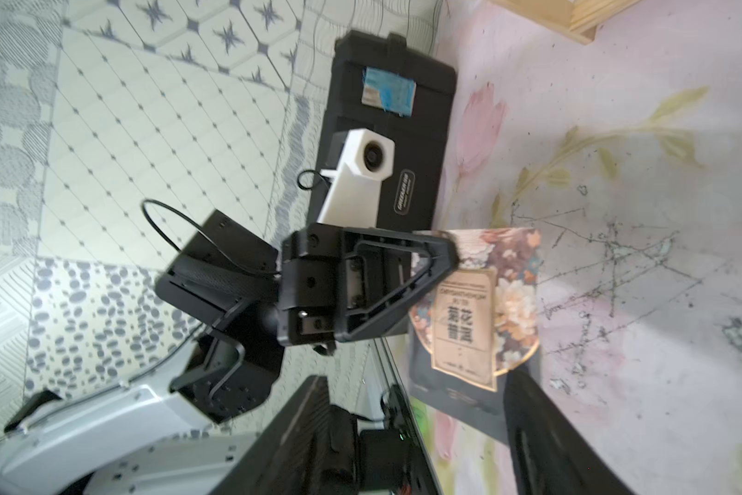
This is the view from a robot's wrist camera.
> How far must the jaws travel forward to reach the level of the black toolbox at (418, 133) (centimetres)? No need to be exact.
39 centimetres
